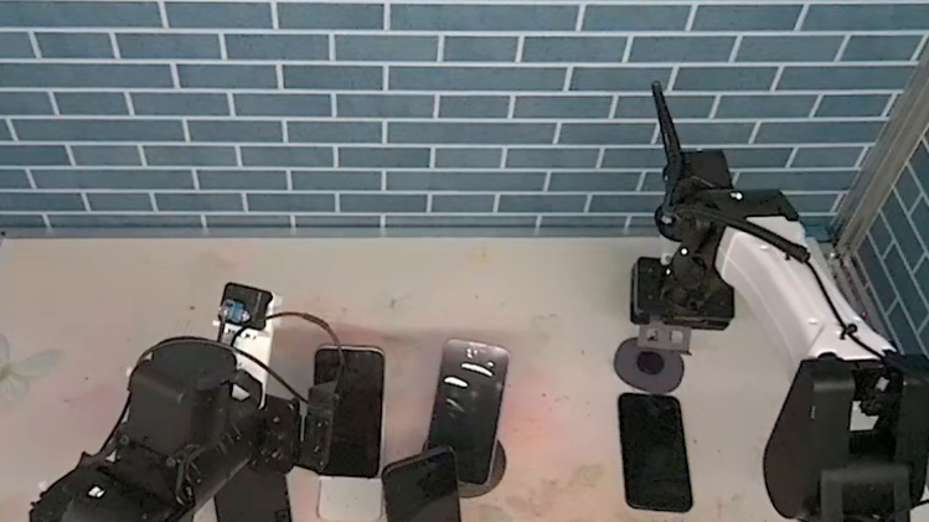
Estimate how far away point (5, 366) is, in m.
1.11
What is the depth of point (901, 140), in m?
1.15
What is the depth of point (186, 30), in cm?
104.6
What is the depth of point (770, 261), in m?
0.74
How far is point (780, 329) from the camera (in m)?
0.72
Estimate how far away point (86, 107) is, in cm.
112.1
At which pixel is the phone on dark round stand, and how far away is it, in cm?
(470, 402), 95.2 cm
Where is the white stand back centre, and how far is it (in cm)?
(354, 499), 97.8 cm
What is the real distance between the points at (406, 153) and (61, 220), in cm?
49.5
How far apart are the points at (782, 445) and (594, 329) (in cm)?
48.4
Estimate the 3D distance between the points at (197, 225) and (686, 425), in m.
0.70
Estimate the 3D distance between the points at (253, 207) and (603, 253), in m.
0.48
